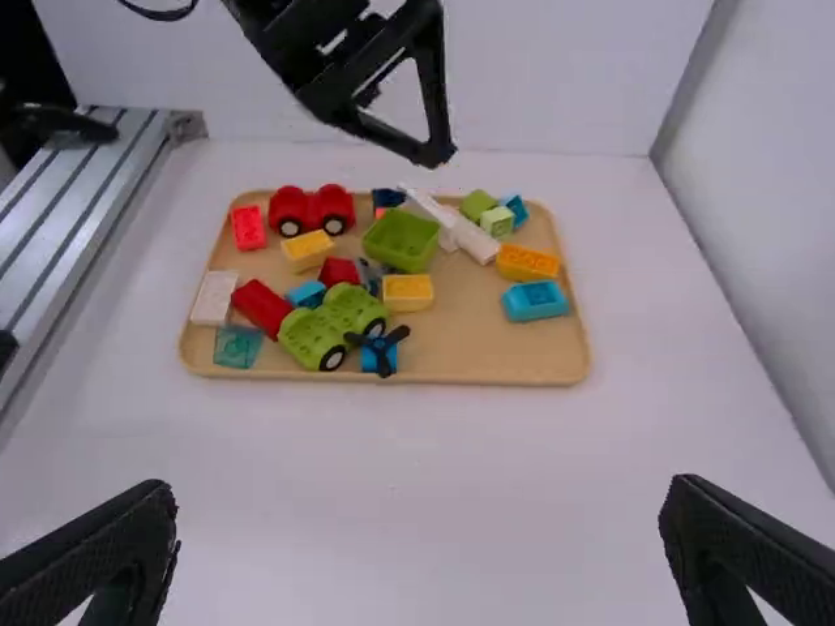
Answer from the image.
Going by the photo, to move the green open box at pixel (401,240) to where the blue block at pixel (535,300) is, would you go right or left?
right
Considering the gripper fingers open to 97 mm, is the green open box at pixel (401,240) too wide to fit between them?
No.
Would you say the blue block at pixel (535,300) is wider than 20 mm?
Yes.
